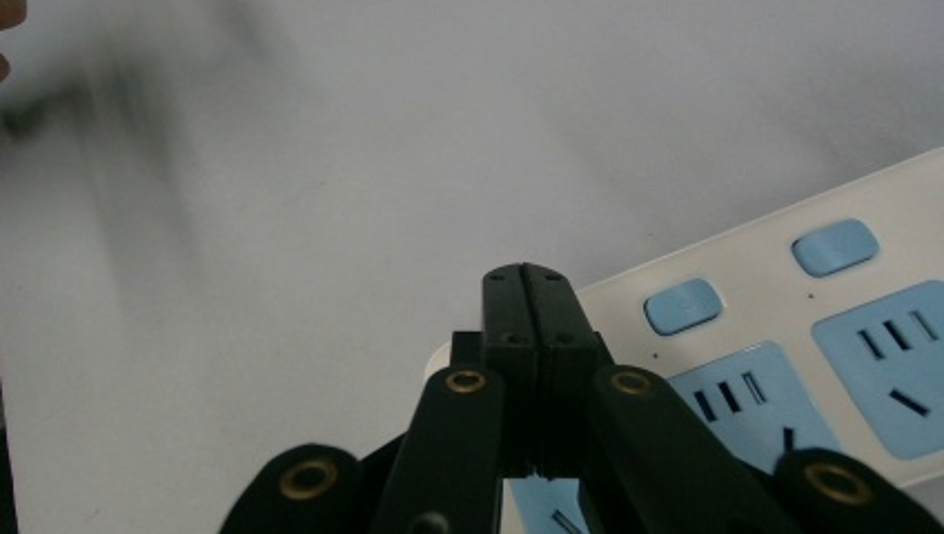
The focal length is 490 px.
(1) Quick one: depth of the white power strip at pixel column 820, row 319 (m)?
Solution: 0.120 metres
